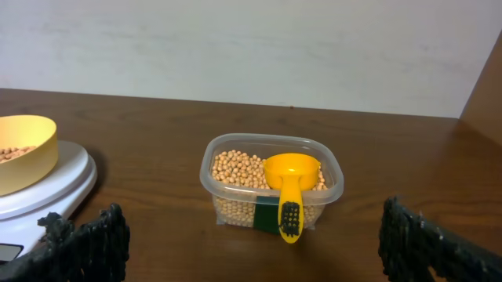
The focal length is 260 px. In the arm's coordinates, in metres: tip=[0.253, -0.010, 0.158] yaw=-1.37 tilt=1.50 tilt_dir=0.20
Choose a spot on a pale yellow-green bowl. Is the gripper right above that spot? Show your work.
Pale yellow-green bowl: at (27, 130)
Spot straight below the gripper: below the image
Error right in the image ≈ -0.289 m
Error up in the image ≈ 0.228 m
Image right, in the arm's axes = (cos(yaw), sin(yaw)) = (cos(-1.37), sin(-1.37)) = (0.199, -0.980)
Image up, in the arm's axes = (-sin(yaw), cos(yaw)) = (0.980, 0.199)
Move = error right × image right + error up × image up = -0.289 × (0.199, -0.980) + 0.228 × (0.980, 0.199) = (0.166, 0.329) m
Target = tip + move = (0.253, -0.010) + (0.166, 0.329) = (0.419, 0.319) m
Length of the move = √(0.166² + 0.329²) = 0.369 m
Lined up (within 0.02 m)? 0.369 ≥ 0.02, so no
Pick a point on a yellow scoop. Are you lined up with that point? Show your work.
Yellow scoop: at (292, 168)
Spot straight below the gripper: below the image
Error right in the image ≈ 0.058 m
Error up in the image ≈ 0.193 m
Image right, in the arm's axes = (cos(yaw), sin(yaw)) = (cos(-1.37), sin(-1.37)) = (0.199, -0.980)
Image up, in the arm's axes = (-sin(yaw), cos(yaw)) = (0.980, 0.199)
Move = error right × image right + error up × image up = 0.058 × (0.199, -0.980) + 0.193 × (0.980, 0.199) = (0.201, -0.018) m
Target = tip + move = (0.253, -0.010) + (0.201, -0.018) = (0.454, -0.028) m
Length of the move = √(0.201² + (-0.018)²) = 0.202 m
Lined up (within 0.02 m)? 0.202 ≥ 0.02, so no
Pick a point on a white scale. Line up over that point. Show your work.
White scale: at (56, 194)
Spot straight below the gripper: below the image
Error right in the image ≈ -0.213 m
Error up in the image ≈ 0.153 m
Image right, in the arm's axes = (cos(yaw), sin(yaw)) = (cos(-1.37), sin(-1.37)) = (0.199, -0.980)
Image up, in the arm's axes = (-sin(yaw), cos(yaw)) = (0.980, 0.199)
Move = error right × image right + error up × image up = -0.213 × (0.199, -0.980) + 0.153 × (0.980, 0.199) = (0.108, 0.239) m
Target = tip + move = (0.253, -0.010) + (0.108, 0.239) = (0.361, 0.229) m
Length of the move = √(0.108² + 0.239²) = 0.262 m
Lined up before the move (within 0.02 m)? 0.262 ≥ 0.02, so no
